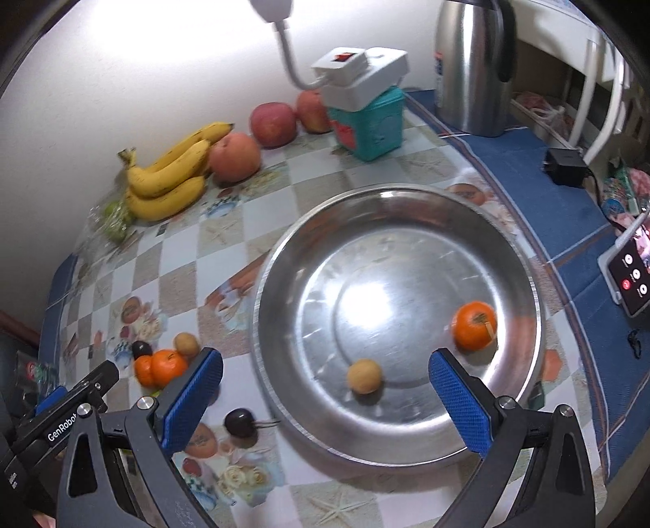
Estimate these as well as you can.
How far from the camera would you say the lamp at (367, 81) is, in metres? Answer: 0.180 metres.
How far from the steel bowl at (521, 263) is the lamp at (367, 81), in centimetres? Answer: 21.4 centimetres.
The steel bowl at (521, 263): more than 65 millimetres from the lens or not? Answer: Yes.
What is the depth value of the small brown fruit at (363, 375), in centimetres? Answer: 16.2 centimetres.
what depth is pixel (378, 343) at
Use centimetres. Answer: 19.1 centimetres.
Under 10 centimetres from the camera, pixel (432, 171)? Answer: No.
